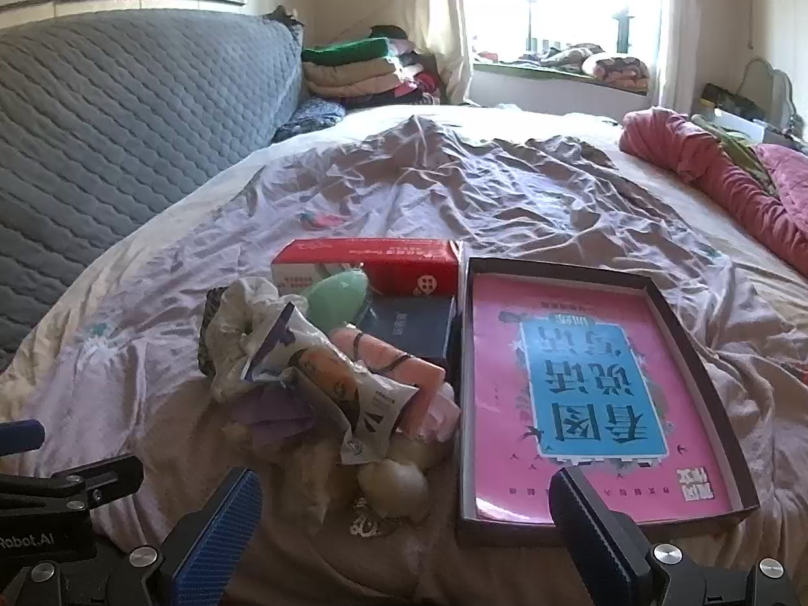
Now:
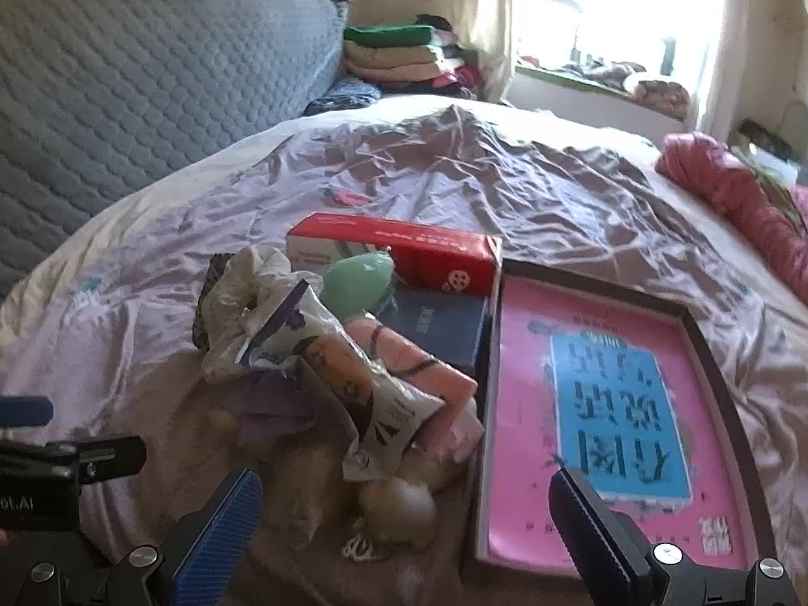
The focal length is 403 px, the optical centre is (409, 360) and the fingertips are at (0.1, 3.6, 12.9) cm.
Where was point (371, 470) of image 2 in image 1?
[364, 455]
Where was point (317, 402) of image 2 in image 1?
[313, 404]
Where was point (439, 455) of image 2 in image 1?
[422, 436]
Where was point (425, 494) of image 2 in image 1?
[416, 472]
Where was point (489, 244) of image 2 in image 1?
[451, 248]
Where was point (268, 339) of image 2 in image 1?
[266, 356]
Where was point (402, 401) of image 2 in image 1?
[382, 392]
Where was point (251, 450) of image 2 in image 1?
[262, 454]
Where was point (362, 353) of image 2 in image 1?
[345, 357]
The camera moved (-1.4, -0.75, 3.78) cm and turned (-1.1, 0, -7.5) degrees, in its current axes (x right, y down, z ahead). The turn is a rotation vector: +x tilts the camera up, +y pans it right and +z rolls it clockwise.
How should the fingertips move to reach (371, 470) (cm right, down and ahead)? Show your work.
Same point in image 1: (364, 455)
Lens distortion: small
With the camera's turn undone = (364, 455) rotated by (1.1, 0, 7.5) degrees = (353, 440)
Disparity in y = 440 - 470 = -30 px
Pixels from centre = 440 - 360 = 80 px
Depth = (focal length * move down - pixels from centre * move ahead) / disparity = (403 * (-0.75) - 80 * 3.78) / (-30) = (-302.25 - 302.4) / (-30) = -604.65 / (-30) = 20.2 cm
Right of the camera: about -2.0 cm
Down from the camera: about 5.6 cm
From the fingertips = (right, down, depth) - fingertips = (-2.0, 5.6, 20.2) - (0.1, 3.6, 12.9) = (-2.1, 2.0, 7.3) cm
Between the fingers? no
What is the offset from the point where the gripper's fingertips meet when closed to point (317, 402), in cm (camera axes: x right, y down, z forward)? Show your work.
Same point in image 1: (313, 404)
Lens distortion: small
With the camera's turn undone = (313, 404) rotated by (1.1, 0, 7.5) degrees = (309, 383)
Disparity in y = 383 - 402 = -19 px
Pixels from centre = 383 - 360 = 23 px
Depth = (focal length * move down - pixels from centre * move ahead) / disparity = (403 * (-0.75) - 23 * 3.78) / (-19) = (-302.25 - 86.94) / (-19) = -389.19 / (-19) = 20.5 cm
Right of the camera = (x - centre x) * depth / focal length = (317 - 409) * 20.5 / 403 = -4.7 cm
Down from the camera = (y - centre y) * depth / focal length = (402 - 360) * 20.5 / 403 = 2.1 cm
From the fingertips = (right, down, depth) - fingertips = (-4.7, 2.1, 20.5) - (0.1, 3.6, 12.9) = (-4.8, -1.5, 7.6) cm
Between the fingers? no
